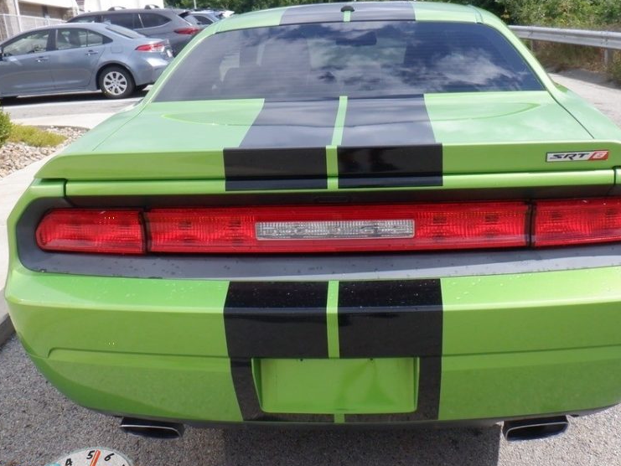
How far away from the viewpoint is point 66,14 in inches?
1458

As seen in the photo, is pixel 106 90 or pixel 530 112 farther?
pixel 106 90

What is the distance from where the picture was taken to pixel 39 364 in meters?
2.12

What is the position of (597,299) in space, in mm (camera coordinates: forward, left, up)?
(1783, -773, -180)

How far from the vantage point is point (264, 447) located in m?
2.56

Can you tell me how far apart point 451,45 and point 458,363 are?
1.63 meters

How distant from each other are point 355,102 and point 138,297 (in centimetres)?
106

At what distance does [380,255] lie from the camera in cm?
195

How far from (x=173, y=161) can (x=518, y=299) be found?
1025mm

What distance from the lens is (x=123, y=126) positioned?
2352mm

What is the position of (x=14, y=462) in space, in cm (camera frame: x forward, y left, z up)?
(258, 111, -86)

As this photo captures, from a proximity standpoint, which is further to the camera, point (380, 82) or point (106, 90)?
point (106, 90)

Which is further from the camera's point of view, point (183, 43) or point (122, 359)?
point (183, 43)

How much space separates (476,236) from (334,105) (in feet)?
2.60

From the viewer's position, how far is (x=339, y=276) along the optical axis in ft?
6.19

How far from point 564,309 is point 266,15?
7.47 feet

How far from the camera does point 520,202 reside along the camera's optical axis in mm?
1890

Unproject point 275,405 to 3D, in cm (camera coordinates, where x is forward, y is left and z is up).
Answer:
(193, 10, -49)

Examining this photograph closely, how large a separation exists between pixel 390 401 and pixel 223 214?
72 centimetres

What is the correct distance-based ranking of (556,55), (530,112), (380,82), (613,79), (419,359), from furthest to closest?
(556,55)
(613,79)
(380,82)
(530,112)
(419,359)

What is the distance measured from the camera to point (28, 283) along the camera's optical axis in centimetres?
206

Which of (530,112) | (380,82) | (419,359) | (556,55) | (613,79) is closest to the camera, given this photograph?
(419,359)

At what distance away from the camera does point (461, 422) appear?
1957mm
